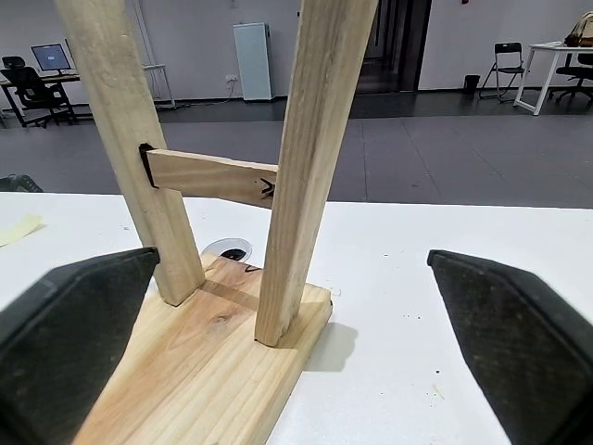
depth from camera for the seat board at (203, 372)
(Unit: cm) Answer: That's 17.8 centimeters.
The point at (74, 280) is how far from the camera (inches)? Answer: Roughly 2.4 inches from the viewpoint.
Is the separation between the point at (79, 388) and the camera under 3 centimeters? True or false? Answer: False
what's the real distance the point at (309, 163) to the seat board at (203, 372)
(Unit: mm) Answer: approx 144 millimeters
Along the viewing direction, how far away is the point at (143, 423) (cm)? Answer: Close to 15.5 centimeters.
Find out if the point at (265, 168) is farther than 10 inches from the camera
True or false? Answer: False
